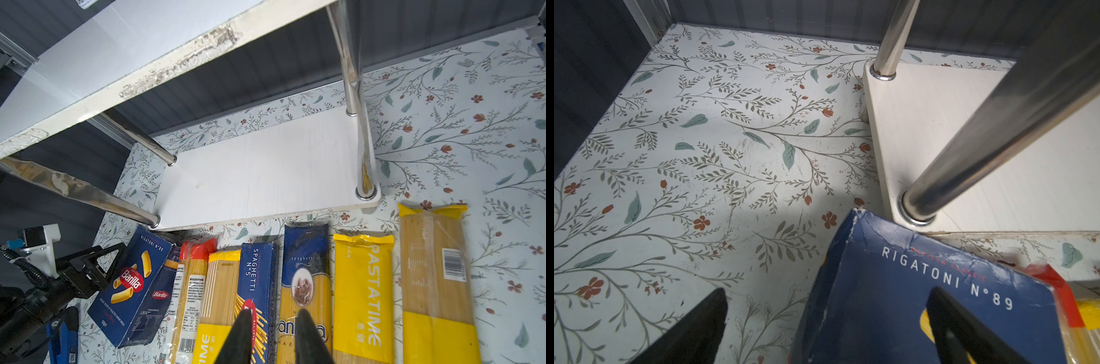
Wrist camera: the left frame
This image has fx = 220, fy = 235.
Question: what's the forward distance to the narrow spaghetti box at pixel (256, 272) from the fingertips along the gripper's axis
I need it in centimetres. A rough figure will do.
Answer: 23

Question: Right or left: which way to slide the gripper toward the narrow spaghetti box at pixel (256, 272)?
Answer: left

